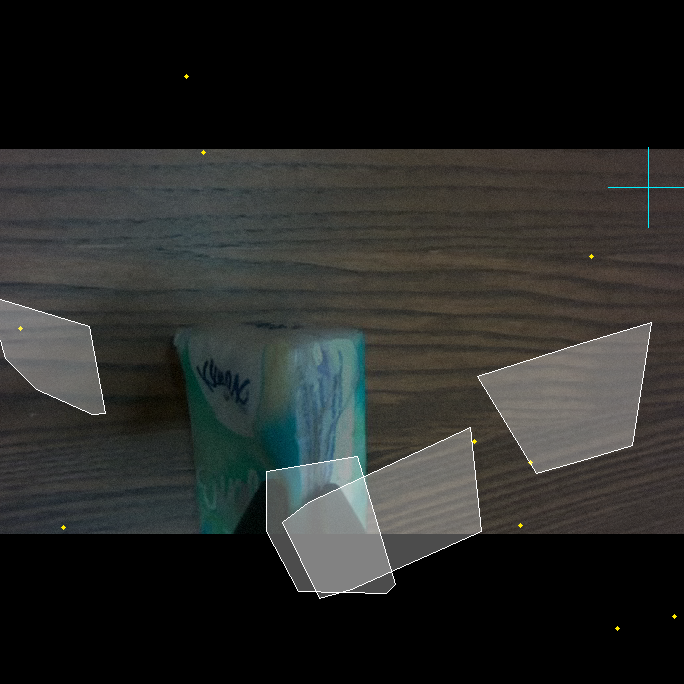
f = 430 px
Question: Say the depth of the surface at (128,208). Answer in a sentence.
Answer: By my estimate, the surface at (128,208) is 124 mm from the camera.

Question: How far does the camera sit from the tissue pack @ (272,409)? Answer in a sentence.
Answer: In this image, the depth of the tissue pack @ (272,409) is roughly 91 mm.

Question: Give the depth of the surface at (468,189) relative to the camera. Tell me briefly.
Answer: The scene depth at the surface at (468,189) is 171 mm.

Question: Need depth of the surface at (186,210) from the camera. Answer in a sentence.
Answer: The distance between the lens and the surface at (186,210) is 131 mm.

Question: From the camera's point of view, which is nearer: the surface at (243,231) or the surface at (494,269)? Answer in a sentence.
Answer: Between the surface at (243,231) and the surface at (494,269), the one closer to the camera is the surface at (243,231).

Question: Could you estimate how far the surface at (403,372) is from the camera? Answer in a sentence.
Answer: Measured from the camera, the surface at (403,372) is 162 mm away.

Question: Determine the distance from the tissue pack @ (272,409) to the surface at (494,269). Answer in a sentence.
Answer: Going straight from the tissue pack @ (272,409) to the surface at (494,269) covers 123 mm.

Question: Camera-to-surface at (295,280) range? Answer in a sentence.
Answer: Seen from the camera, the surface at (295,280) lies at a depth of 145 mm.

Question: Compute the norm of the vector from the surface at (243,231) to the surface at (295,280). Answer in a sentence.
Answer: The direct distance between the surface at (243,231) and the surface at (295,280) works out to 23 mm.

